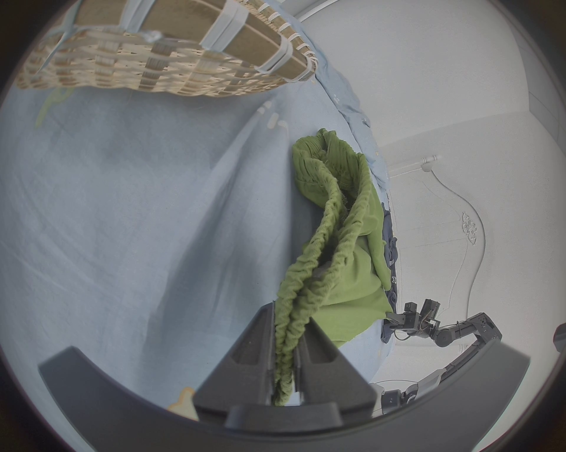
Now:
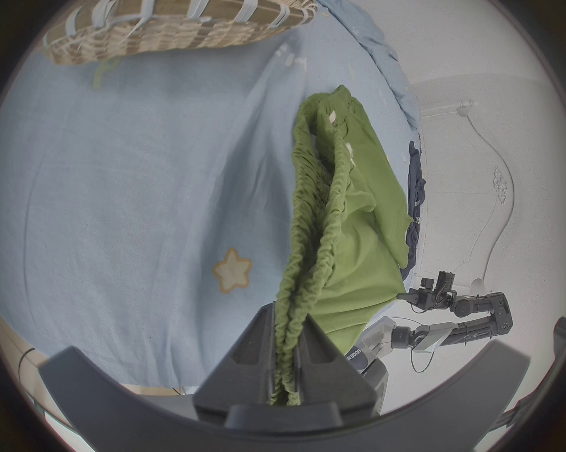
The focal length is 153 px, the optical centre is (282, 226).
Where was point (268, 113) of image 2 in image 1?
[242, 196]
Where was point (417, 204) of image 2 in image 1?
[392, 263]
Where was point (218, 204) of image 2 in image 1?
[164, 337]
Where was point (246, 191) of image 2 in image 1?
[205, 314]
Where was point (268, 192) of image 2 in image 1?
[237, 309]
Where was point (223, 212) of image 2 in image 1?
[172, 347]
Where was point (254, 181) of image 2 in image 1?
[217, 298]
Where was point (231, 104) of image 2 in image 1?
[190, 182]
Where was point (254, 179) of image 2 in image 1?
[217, 295]
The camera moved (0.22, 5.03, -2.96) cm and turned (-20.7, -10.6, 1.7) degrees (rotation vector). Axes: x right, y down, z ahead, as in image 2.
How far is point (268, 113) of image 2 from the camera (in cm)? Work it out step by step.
In image 1: (242, 196)
Lens distortion: too large to triangulate
Estimated depth ~ 12.8 cm
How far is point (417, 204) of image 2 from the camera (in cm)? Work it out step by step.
In image 1: (392, 263)
Lens distortion: too large to triangulate
Estimated depth ~ 57.1 cm
